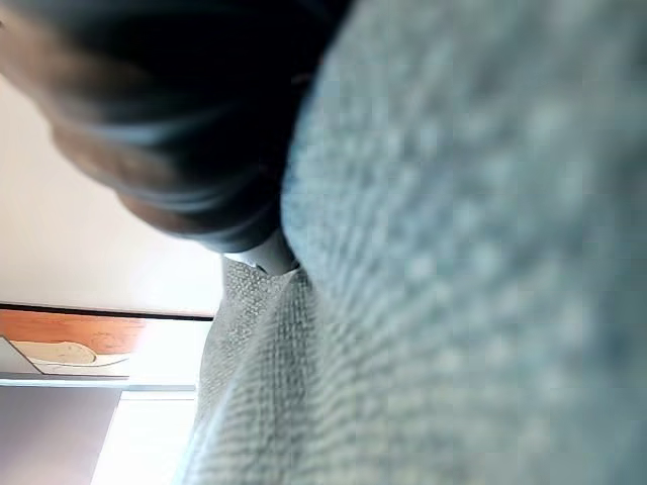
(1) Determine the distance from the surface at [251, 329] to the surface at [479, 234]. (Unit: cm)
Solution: 9.0 cm
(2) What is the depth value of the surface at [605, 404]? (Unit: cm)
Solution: 3.7 cm
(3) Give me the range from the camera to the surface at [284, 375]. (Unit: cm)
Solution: 7.6 cm
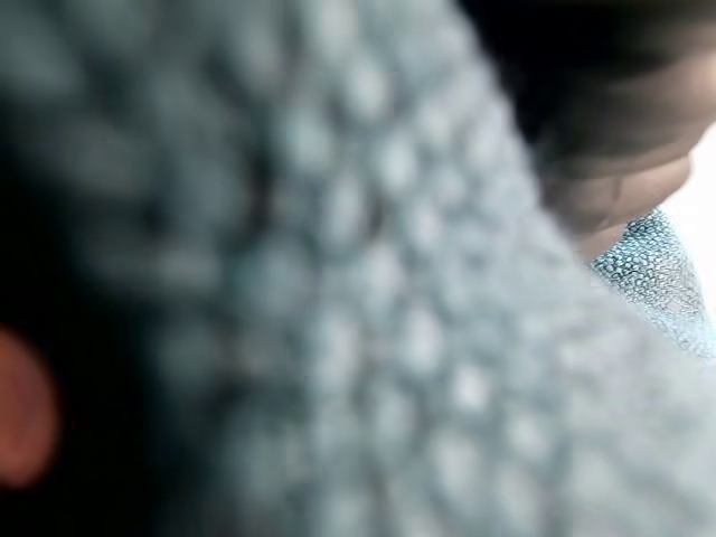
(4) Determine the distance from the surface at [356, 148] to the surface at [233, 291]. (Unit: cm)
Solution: 2.0 cm
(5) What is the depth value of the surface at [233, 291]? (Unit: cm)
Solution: 3.6 cm
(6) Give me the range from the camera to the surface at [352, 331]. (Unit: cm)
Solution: 3.3 cm
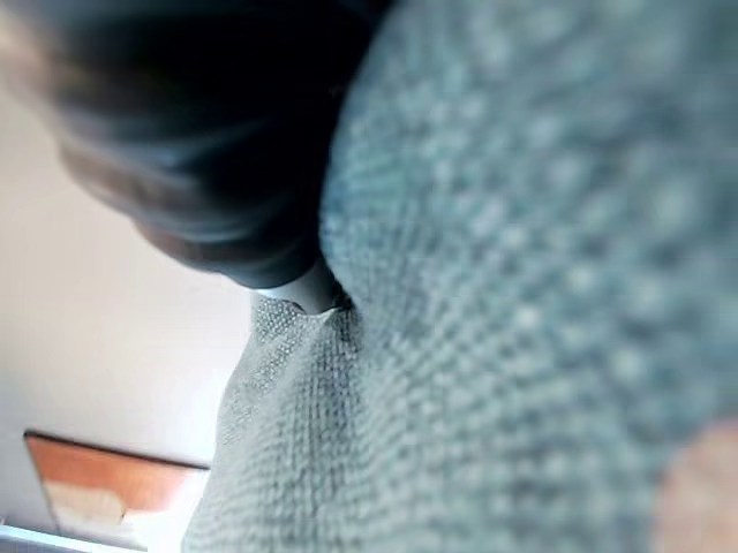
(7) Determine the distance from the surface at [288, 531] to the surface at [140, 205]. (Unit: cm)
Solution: 7.0 cm
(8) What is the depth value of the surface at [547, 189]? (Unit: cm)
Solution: 4.6 cm
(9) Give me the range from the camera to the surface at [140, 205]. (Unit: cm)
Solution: 7.2 cm
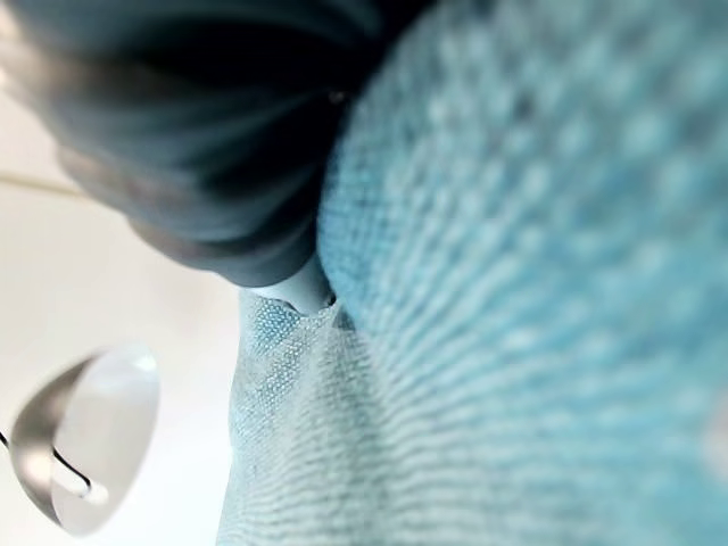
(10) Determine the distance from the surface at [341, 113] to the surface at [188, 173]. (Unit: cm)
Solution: 2.9 cm
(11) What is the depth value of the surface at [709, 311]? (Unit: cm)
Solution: 3.3 cm
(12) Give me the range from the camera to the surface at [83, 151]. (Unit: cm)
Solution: 6.0 cm
